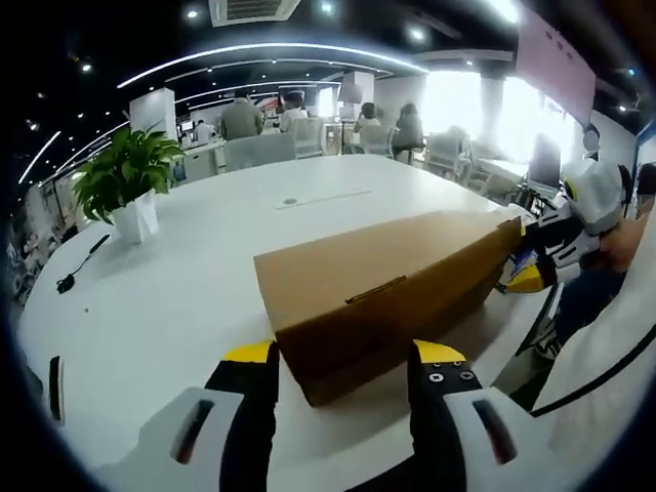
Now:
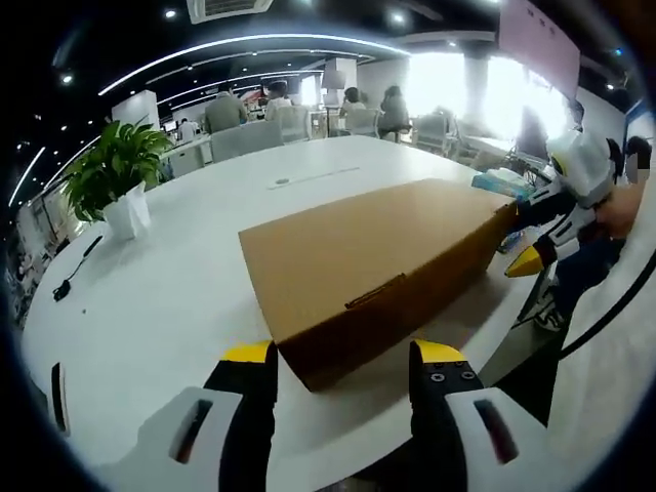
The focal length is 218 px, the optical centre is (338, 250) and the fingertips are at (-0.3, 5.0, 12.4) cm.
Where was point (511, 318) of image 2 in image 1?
[509, 350]
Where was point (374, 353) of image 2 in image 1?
[376, 371]
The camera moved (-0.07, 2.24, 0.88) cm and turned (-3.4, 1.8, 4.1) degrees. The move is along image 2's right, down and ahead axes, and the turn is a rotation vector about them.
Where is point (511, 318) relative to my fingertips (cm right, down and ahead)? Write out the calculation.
Same point in image 1: (509, 350)
Lens distortion: too large to triangulate
Depth by eye ≈ 20.9 cm
Right of the camera ≈ 22.9 cm
Down from the camera ≈ 9.0 cm
From the fingertips = (right, down, depth) - fingertips = (22.9, 9.0, 20.9) - (-0.3, 5.0, 12.4) = (23.2, 4.0, 8.5) cm
Would closing now pinch that exact spot? no
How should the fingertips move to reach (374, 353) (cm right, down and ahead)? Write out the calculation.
Same point in image 1: (376, 371)
Lens distortion: too large to triangulate
Depth by eye ≈ 19.2 cm
Right of the camera ≈ 3.5 cm
Down from the camera ≈ 9.9 cm
From the fingertips = (right, down, depth) - fingertips = (3.5, 9.9, 19.2) - (-0.3, 5.0, 12.4) = (3.8, 4.9, 6.8) cm
Would closing now pinch that exact spot? no
